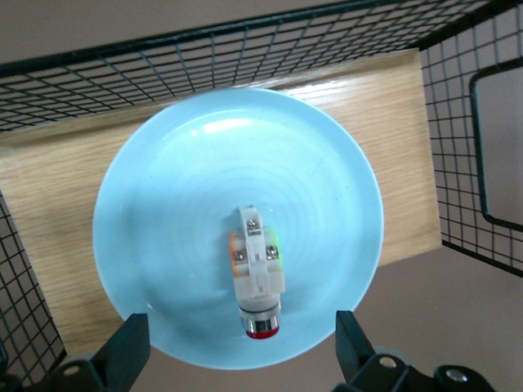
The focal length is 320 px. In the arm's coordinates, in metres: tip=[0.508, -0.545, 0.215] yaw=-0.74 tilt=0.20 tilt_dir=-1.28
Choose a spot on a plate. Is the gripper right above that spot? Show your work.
Plate: at (222, 151)
Spot straight below the gripper: (240, 298)
Error right in the image: about -0.005 m
Error up in the image: about 0.085 m
Image right, in the arm's axes = (cos(yaw), sin(yaw)) = (cos(-0.74), sin(-0.74)) = (0.738, -0.674)
Image up, in the arm's axes = (-sin(yaw), cos(yaw)) = (0.674, 0.738)
Move = error right * image right + error up * image up = -0.005 * (0.738, -0.674) + 0.085 * (0.674, 0.738) = (0.054, 0.066) m
Goal = tip + move = (0.508, -0.545) + (0.054, 0.066) = (0.562, -0.479) m
Length of the move = sqrt(0.054^2 + 0.066^2) = 0.085 m
Lined up (within 0.02 m)? 0.085 >= 0.02, so no
